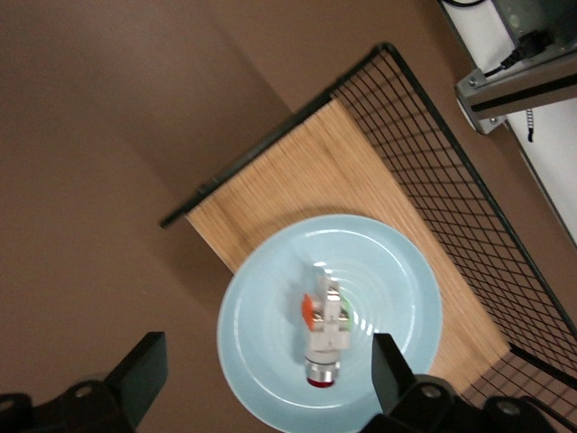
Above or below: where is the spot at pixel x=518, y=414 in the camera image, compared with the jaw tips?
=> below
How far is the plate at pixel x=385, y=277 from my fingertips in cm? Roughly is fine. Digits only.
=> 16
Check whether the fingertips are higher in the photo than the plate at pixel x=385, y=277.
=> no
